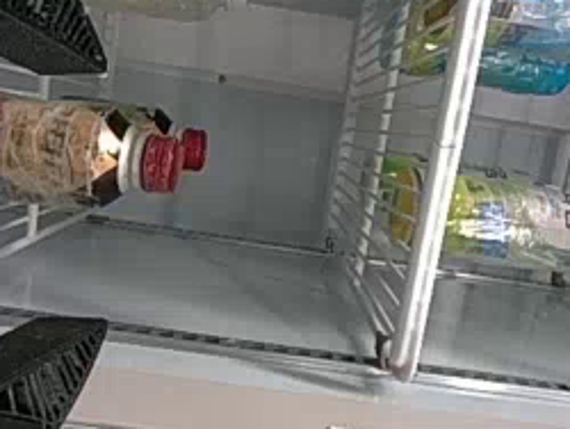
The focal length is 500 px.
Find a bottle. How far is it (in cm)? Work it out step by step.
Location: (62, 154)
Edges: (61, 206), (71, 102)
Size in pixels = √((71 - 61)² + (206 - 102)²) = 104 px
Actual size ≈ 6.6 cm
Depth = focal length · actual size / size in pixels = 500 · 6.6 / 104 = 31.7 cm
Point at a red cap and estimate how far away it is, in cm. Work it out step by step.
Location: (160, 165)
Edges: (161, 135), (161, 192)
Size in pixels = 192 - 135 = 57 px
Actual size ≈ 3.6 cm
Depth = focal length · actual size / size in pixels = 500 · 3.6 / 57 = 31.6 cm
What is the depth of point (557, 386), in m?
0.315
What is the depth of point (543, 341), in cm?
40.5
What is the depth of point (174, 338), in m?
0.305
